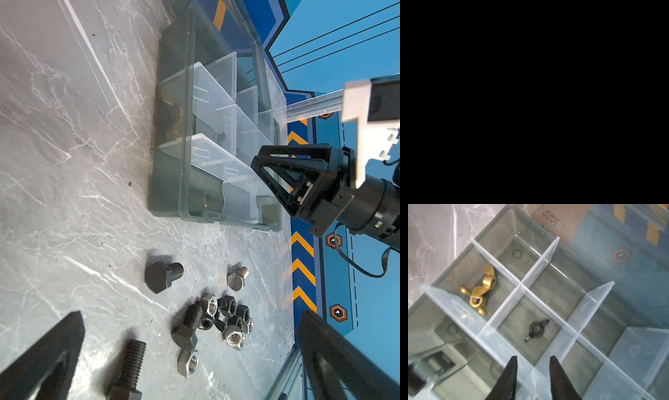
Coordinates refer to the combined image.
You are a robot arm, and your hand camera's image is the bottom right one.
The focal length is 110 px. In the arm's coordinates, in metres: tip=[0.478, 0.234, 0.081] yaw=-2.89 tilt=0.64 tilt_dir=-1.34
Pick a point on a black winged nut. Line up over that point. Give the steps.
Black winged nut: at (536, 329)
Where the gripper would land: (531, 345)
Error right in the image: about 0.006 m
Error up in the image: about 0.020 m
Image right, in the arm's axes = (cos(yaw), sin(yaw)) = (cos(-2.89), sin(-2.89)) = (-0.969, -0.249)
Image up, in the arm's axes = (-sin(yaw), cos(yaw)) = (0.249, -0.969)
Move = error right * image right + error up * image up = 0.006 * (-0.969, -0.249) + 0.020 * (0.249, -0.969) = (-0.001, -0.021) m
Target = tip + move = (0.478, 0.234) + (-0.001, -0.021) = (0.477, 0.213) m
Distance to move = sqrt((-0.001)^2 + (-0.021)^2) = 0.021 m
Lined up before the move (within 0.02 m)? 0.021 >= 0.02, so no
